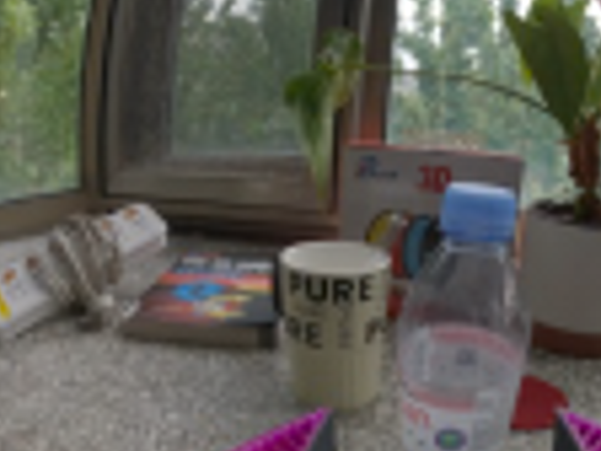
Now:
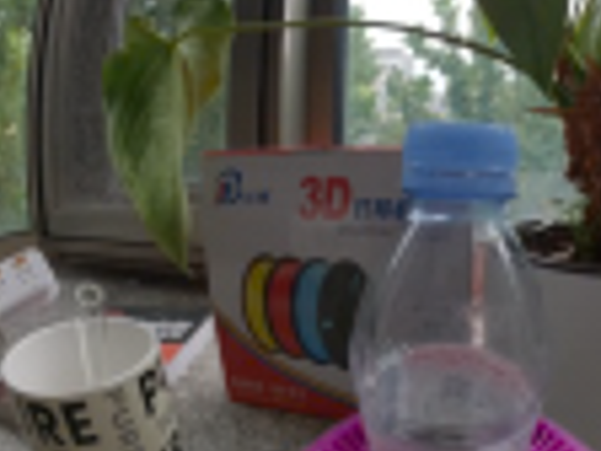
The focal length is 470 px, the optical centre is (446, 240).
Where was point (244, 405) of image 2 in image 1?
hidden
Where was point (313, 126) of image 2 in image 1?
[366, 118]
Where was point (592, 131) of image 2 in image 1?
[586, 152]
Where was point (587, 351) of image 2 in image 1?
[582, 267]
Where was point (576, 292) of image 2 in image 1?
[578, 236]
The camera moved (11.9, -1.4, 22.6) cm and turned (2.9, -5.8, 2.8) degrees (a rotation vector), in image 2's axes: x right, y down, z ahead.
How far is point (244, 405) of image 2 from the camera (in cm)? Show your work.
In image 1: hidden, so can't triangulate
Depth ≈ 35.8 cm
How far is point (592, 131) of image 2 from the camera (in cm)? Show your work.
In image 1: (586, 152)
Lens distortion: too large to triangulate
Depth ≈ 28.1 cm
